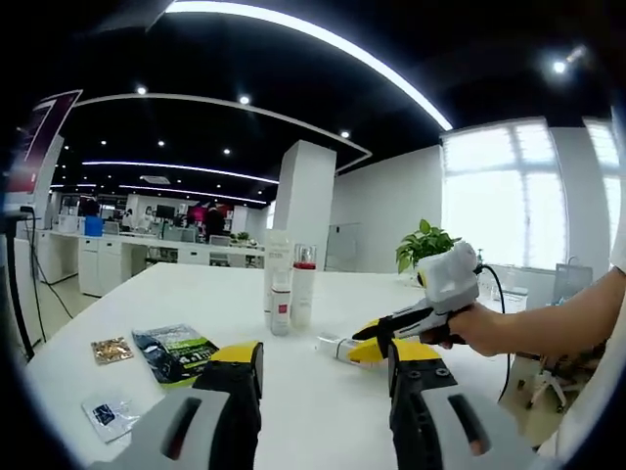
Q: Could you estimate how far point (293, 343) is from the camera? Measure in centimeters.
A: 31
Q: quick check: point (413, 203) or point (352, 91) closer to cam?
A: point (352, 91)
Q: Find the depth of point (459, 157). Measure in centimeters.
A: 204
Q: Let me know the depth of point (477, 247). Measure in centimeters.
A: 184
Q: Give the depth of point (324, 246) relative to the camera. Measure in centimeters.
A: 311
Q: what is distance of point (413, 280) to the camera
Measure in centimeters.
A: 101
